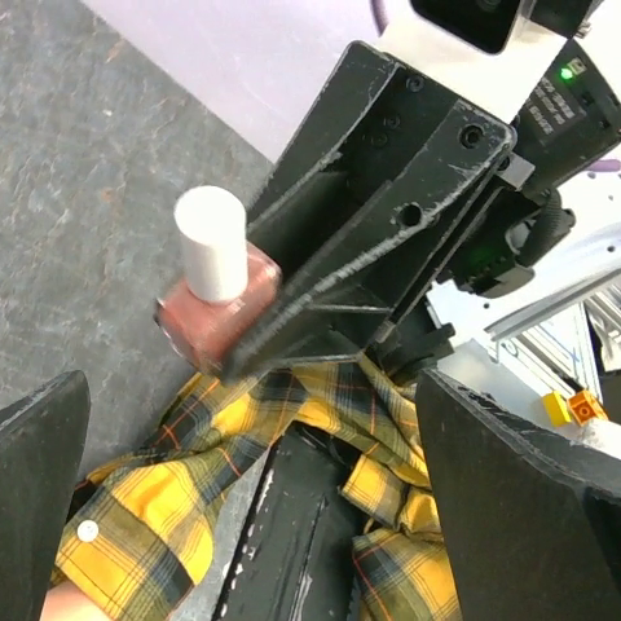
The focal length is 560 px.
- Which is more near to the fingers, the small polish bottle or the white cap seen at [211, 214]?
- the small polish bottle
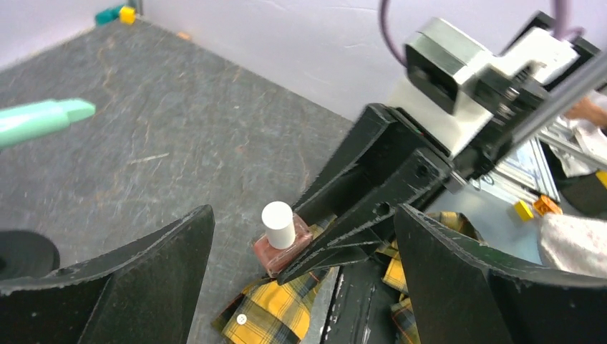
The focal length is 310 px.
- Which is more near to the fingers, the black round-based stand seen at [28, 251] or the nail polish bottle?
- the nail polish bottle
